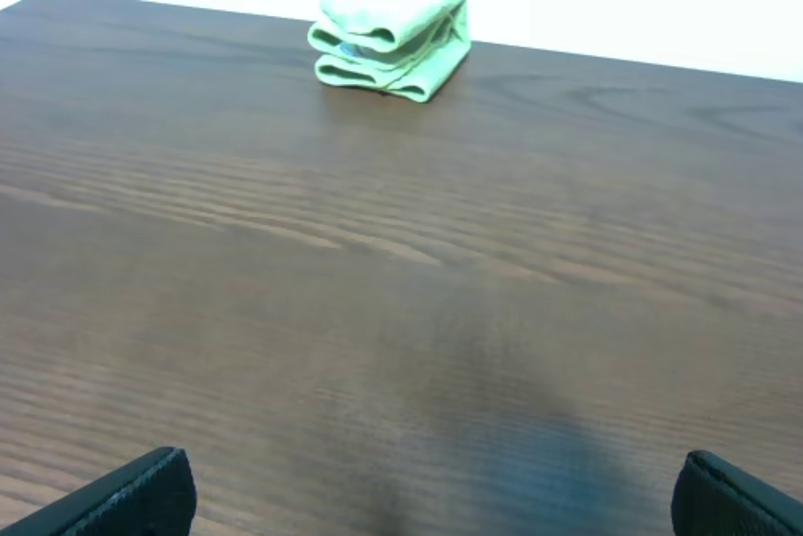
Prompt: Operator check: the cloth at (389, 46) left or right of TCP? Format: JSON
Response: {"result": "left"}

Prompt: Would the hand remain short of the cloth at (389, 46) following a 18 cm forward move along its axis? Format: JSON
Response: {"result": true}

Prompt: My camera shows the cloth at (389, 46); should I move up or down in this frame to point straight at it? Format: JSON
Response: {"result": "up"}

